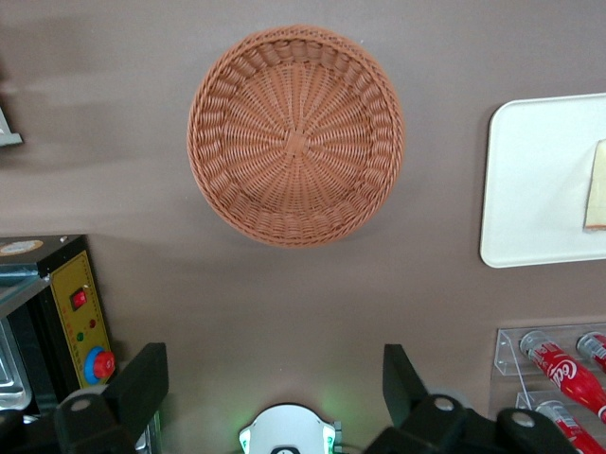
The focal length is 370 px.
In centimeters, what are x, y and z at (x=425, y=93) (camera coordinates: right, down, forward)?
(17.4, -20.1, 52.9)

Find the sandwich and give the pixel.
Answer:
(597, 186)

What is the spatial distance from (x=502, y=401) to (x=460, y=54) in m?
0.64

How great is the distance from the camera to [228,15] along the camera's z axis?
493mm

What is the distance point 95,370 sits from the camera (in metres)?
0.58

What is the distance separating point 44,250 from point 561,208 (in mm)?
791

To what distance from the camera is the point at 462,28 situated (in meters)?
0.50

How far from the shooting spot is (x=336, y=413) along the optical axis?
2.364ft

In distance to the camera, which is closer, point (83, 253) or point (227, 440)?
point (83, 253)

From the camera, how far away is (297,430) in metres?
0.65

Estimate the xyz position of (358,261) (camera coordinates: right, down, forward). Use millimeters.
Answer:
(88, 49, 614)

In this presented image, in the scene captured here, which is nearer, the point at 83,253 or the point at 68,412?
the point at 68,412

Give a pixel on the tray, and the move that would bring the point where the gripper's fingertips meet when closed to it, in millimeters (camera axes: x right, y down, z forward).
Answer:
[540, 181], offset (382, -133, 411)

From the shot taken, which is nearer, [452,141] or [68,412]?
[68,412]

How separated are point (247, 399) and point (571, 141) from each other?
2.324ft

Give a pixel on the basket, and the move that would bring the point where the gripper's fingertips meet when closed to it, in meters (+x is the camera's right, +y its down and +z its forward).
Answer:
(295, 135), offset (-0.002, -0.192, 0.369)

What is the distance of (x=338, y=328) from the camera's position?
2.156 feet

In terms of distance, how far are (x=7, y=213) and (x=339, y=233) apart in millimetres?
522

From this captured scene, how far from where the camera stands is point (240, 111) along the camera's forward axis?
0.52m

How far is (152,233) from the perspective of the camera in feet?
1.94
